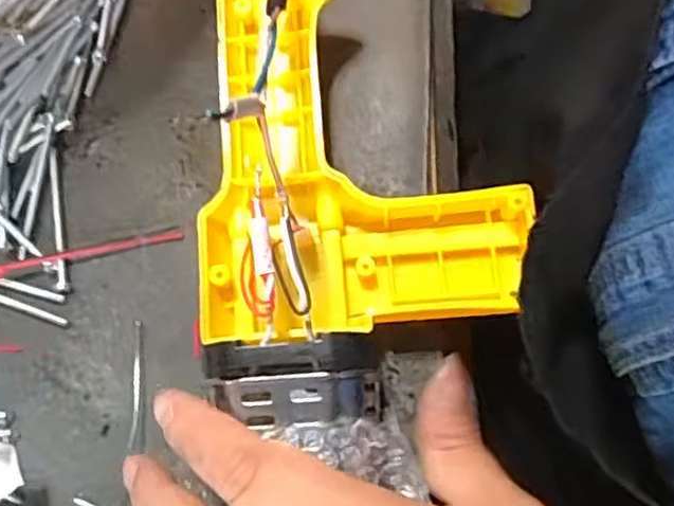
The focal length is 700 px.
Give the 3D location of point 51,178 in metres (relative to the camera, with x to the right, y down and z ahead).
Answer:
(-0.122, -0.032, 0.283)

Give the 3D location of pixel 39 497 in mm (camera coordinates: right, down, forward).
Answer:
(-113, 92, 254)

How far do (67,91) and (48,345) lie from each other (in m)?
0.109

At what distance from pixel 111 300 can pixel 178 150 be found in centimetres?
6.7

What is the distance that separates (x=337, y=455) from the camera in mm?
207

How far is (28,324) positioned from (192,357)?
71 millimetres

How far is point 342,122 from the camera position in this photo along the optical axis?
0.290m

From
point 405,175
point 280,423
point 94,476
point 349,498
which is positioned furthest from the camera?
point 405,175

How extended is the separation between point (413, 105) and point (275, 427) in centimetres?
15.0

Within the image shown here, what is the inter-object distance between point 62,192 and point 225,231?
0.254ft

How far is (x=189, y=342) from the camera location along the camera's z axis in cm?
26.6

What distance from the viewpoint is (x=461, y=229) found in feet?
0.863

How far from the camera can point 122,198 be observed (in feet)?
0.918

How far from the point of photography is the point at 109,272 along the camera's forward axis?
27.5cm

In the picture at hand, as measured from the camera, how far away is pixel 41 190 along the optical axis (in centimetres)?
28.2

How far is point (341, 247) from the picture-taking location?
26.4cm

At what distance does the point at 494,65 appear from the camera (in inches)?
14.28

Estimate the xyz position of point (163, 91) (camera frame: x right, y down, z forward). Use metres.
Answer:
(-0.076, -0.070, 0.294)

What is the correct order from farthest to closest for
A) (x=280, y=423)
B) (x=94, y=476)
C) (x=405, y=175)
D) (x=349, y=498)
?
(x=405, y=175) → (x=94, y=476) → (x=280, y=423) → (x=349, y=498)

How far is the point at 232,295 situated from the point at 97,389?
0.066m

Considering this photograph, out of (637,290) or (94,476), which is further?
(94,476)

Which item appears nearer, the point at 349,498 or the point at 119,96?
the point at 349,498

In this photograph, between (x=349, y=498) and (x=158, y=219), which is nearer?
(x=349, y=498)
